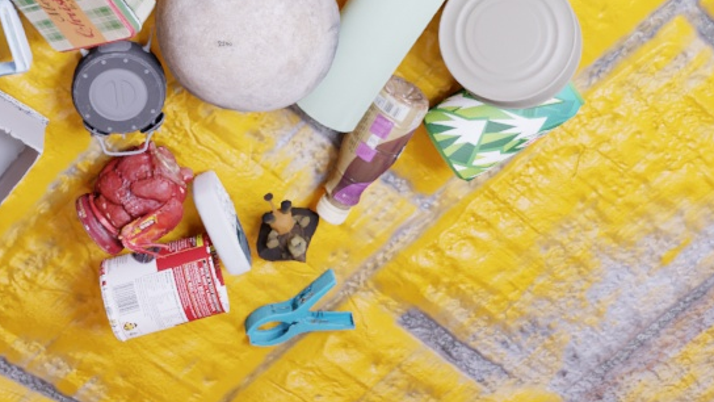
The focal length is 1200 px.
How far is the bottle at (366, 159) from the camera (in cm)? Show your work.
Opposite edges: (418, 88), (319, 214)
Actual size ≈ 16.3 cm
Apparent size = √((418 - 319)² + (214 - 88)²) = 160 px
Distance = focal length · actual size / apparent size = 1200 · 16.3 / 160 = 122.2 cm
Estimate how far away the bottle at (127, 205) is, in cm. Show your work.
Opposite edges: (175, 158), (96, 243)
Actual size ≈ 11.6 cm
Apparent size = √((175 - 96)² + (243 - 158)²) = 116 px
Distance = focal length · actual size / apparent size = 1200 · 11.6 / 116 = 120.0 cm
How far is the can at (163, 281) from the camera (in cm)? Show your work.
Opposite edges: (103, 303), (220, 269)
Actual size ≈ 12.8 cm
Apparent size = √((220 - 103)² + (303 - 269)²) = 122 px
Distance = focal length · actual size / apparent size = 1200 · 12.8 / 122 = 125.9 cm
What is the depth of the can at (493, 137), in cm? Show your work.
Opposite edges: (447, 164), (570, 83)
Actual size ≈ 14.7 cm
Apparent size = √((570 - 447)² + (164 - 83)²) = 147 px
Distance = focal length · actual size / apparent size = 1200 · 14.7 / 147 = 120.0 cm
